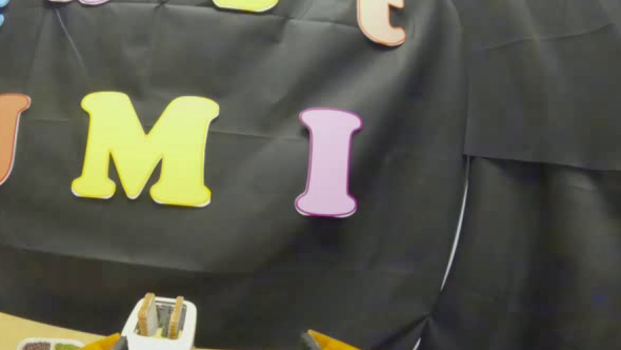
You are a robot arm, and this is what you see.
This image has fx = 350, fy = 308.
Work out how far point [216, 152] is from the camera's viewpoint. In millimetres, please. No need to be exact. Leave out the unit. 808
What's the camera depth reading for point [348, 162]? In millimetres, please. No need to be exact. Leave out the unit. 886
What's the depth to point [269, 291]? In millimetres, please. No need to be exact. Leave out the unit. 821
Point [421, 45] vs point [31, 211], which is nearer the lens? point [31, 211]
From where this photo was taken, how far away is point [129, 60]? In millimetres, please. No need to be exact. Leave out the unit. 740
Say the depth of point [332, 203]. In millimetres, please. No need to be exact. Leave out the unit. 862
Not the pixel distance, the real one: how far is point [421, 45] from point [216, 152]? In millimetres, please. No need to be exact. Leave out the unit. 748
